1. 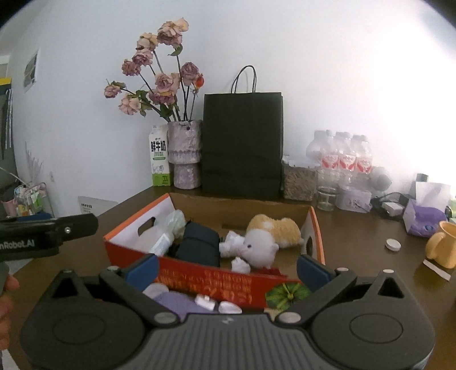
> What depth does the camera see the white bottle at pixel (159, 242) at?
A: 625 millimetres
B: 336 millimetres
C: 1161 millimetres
B: 336 millimetres
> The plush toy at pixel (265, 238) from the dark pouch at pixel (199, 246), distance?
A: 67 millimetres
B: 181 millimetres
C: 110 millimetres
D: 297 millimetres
C: 110 millimetres
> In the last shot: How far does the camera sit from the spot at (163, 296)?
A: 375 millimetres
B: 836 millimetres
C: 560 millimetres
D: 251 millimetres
D: 251 millimetres
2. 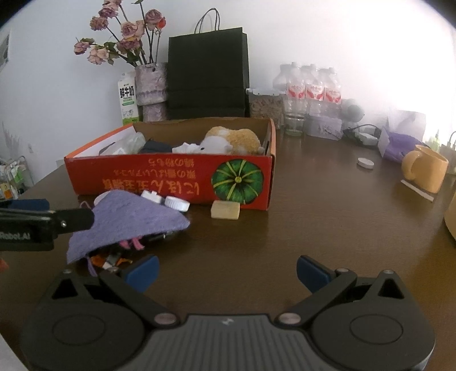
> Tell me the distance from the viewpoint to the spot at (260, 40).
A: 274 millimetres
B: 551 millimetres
B: 551 millimetres
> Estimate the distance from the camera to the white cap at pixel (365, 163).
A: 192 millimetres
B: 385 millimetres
B: 385 millimetres
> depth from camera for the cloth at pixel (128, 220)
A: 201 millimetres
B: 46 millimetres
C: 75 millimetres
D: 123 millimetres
A: 201 millimetres
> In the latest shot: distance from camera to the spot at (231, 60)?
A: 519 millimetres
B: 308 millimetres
A: 519 millimetres
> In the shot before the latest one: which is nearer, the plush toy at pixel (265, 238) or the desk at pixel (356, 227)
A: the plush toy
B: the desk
A: the plush toy
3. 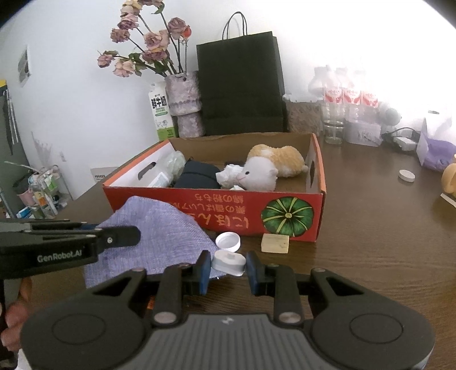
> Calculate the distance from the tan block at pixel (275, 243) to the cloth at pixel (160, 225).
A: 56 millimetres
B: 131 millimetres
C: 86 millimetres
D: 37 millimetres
B: 131 millimetres
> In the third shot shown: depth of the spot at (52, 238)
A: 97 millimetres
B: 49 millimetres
A: 97 millimetres
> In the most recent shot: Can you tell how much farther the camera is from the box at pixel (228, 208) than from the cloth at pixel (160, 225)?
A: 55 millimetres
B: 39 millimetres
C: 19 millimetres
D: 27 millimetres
A: 55 millimetres
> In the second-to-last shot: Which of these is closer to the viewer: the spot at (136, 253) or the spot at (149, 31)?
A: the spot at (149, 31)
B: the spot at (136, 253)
B: the spot at (136, 253)
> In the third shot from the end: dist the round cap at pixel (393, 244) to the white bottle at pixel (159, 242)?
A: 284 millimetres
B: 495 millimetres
B: 495 millimetres
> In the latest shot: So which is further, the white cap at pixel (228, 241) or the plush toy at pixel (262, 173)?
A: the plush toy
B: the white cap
A: the plush toy
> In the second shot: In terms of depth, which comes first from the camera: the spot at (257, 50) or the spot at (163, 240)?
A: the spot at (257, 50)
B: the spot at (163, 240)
B: the spot at (163, 240)
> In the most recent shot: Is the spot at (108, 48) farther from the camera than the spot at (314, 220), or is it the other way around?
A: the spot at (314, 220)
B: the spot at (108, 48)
B: the spot at (108, 48)
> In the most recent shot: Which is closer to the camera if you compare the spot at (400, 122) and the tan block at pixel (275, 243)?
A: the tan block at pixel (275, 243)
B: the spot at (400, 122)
A: the tan block at pixel (275, 243)
